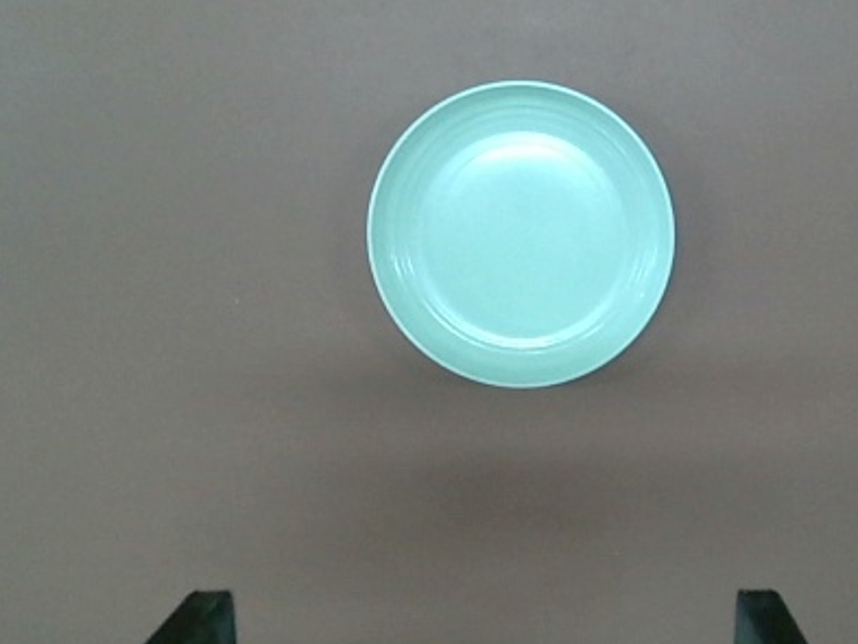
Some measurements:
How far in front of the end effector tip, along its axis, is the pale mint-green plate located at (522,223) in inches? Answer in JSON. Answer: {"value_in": 15.8}
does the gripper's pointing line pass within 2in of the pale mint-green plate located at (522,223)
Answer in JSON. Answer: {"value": false}
